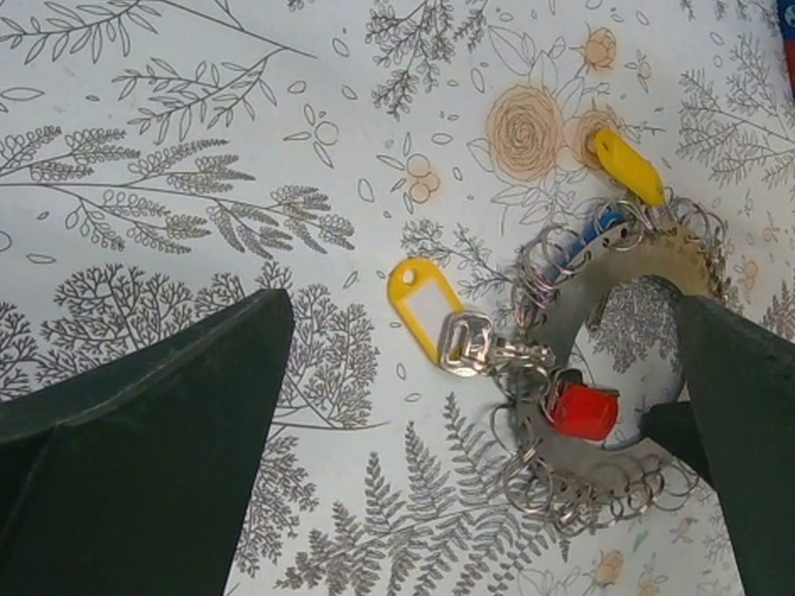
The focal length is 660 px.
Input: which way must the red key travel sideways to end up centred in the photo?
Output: Left
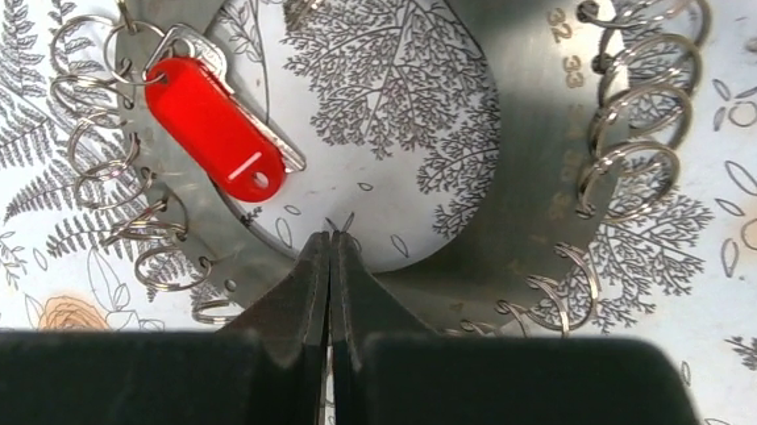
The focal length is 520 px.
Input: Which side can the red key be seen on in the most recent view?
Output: Left
